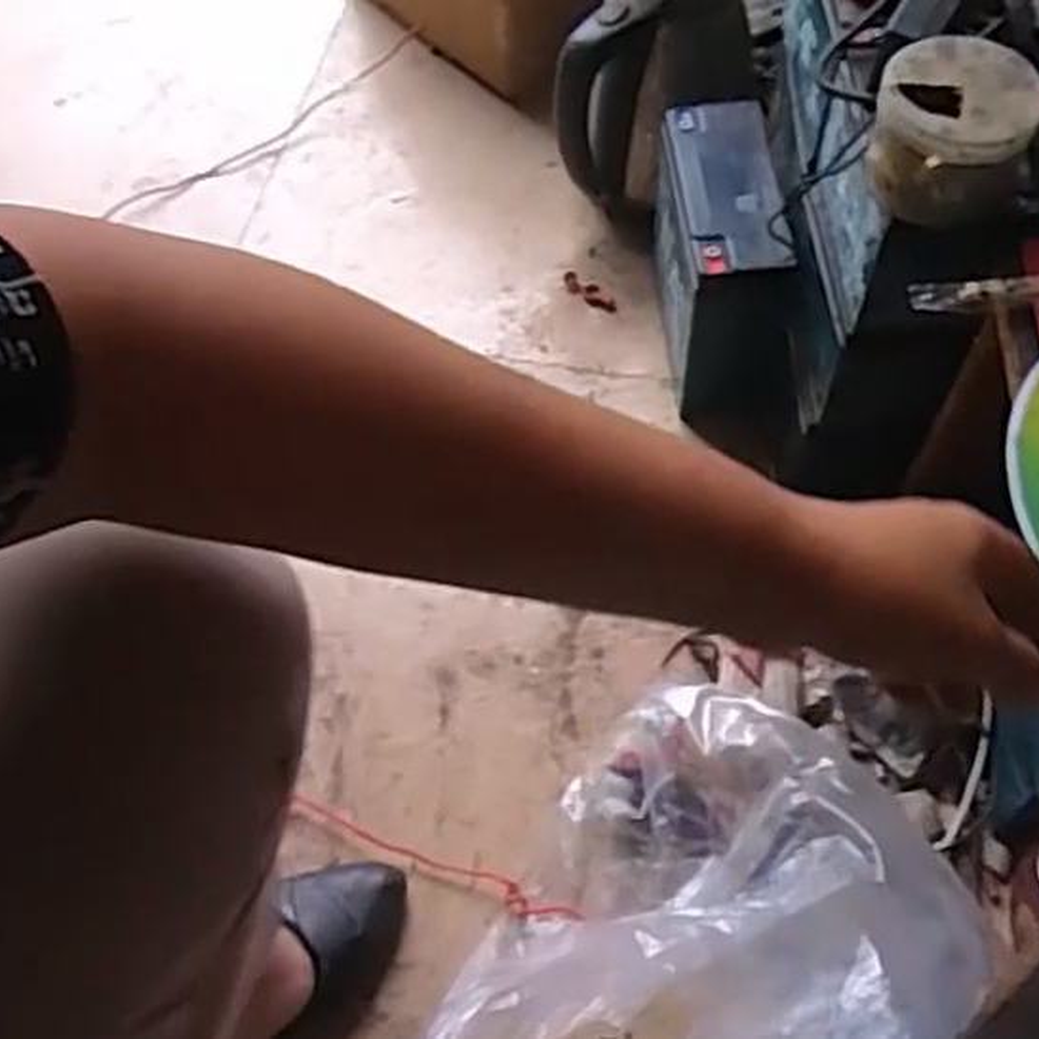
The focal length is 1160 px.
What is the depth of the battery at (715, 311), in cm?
92.2
